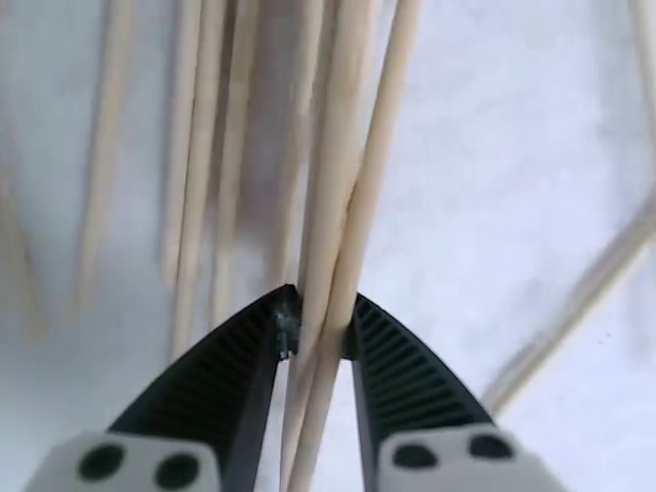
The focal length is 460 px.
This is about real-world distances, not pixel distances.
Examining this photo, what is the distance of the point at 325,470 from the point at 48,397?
9.9 cm

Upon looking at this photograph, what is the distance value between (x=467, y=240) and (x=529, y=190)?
0.023 metres

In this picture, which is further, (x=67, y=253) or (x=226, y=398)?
(x=67, y=253)

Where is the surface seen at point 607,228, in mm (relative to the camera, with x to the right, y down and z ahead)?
(87, -4, 142)

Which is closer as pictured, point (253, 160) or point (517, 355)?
point (253, 160)

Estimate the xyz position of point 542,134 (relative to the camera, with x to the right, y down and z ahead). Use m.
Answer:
(0.063, -0.030, 0.133)

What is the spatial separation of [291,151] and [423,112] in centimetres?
3.8

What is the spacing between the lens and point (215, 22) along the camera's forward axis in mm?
119

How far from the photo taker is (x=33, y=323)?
0.148 metres

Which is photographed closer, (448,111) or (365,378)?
(365,378)

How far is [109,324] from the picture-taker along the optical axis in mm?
149

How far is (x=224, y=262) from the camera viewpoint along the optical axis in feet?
0.464

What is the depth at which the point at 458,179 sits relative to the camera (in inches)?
5.35

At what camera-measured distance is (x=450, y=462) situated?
0.073m

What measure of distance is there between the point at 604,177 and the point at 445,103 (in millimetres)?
53

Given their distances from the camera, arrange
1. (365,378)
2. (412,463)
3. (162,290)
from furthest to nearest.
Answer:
(162,290) → (365,378) → (412,463)

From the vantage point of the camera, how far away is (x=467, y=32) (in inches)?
4.86

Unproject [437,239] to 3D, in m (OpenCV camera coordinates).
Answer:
(0.035, 0.000, 0.141)

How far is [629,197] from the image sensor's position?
0.457ft

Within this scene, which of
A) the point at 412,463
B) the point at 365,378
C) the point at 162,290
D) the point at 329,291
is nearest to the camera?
the point at 412,463

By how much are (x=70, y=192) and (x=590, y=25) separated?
0.493 ft

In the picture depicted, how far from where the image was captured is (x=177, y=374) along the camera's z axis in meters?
0.098

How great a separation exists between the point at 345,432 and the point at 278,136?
10.5 centimetres
